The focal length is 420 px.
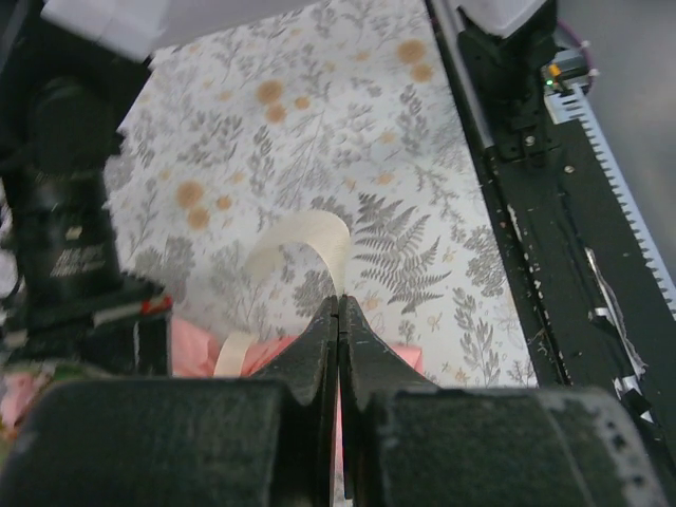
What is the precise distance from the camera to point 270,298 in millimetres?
484

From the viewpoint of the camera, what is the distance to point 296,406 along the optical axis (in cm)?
4.2

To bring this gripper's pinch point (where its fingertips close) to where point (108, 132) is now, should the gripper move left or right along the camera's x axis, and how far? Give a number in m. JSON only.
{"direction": "left", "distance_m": 0.124}

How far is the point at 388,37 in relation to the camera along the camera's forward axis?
573mm

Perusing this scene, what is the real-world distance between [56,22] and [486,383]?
426 millimetres

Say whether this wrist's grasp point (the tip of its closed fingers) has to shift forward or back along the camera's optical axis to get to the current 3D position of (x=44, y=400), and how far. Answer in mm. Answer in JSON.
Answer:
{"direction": "back", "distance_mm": 116}

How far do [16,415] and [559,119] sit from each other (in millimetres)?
677

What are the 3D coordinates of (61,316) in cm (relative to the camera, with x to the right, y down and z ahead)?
(-17.1, 3.7, 24.8)

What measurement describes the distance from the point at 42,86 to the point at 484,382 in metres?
0.416

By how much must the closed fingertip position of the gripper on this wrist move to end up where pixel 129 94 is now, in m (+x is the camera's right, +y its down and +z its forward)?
(-0.112, -0.105, 0.068)

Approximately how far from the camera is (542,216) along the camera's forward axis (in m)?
0.454

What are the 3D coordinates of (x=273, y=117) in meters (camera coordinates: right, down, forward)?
(-0.097, -0.187, 0.565)

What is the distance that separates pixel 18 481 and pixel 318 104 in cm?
57.3

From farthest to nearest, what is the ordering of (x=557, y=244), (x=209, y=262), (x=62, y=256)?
(x=209, y=262) > (x=557, y=244) > (x=62, y=256)

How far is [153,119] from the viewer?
60.3 centimetres

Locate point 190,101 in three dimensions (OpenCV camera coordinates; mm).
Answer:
(-224, -223, 601)

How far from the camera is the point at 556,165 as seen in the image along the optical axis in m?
0.467

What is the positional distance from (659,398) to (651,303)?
90mm

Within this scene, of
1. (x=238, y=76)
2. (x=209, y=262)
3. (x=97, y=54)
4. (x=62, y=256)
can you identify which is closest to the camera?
(x=97, y=54)

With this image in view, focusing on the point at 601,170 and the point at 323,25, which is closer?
the point at 601,170

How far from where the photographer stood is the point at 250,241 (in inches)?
20.16

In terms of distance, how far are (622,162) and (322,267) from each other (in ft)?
1.174

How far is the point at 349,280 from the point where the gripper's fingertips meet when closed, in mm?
325

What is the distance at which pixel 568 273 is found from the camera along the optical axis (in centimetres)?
43.1

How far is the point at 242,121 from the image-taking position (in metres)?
0.572

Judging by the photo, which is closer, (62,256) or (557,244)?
(62,256)

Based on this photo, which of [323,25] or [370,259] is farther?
[323,25]
